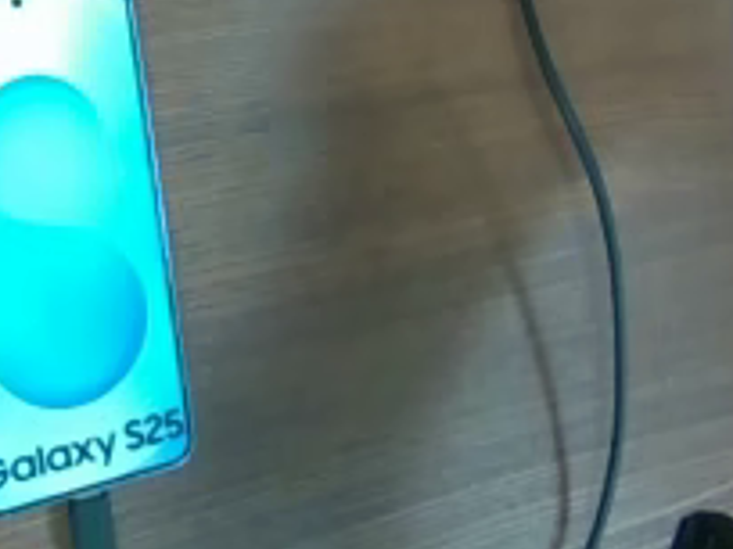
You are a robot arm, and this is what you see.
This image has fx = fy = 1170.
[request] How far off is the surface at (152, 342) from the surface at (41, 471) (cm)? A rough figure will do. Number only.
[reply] 5
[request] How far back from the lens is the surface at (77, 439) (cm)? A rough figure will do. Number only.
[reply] 33
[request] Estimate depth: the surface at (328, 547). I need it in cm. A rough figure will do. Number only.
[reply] 40
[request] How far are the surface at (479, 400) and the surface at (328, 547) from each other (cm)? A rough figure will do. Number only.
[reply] 8
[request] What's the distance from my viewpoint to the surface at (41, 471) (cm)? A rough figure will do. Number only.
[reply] 32
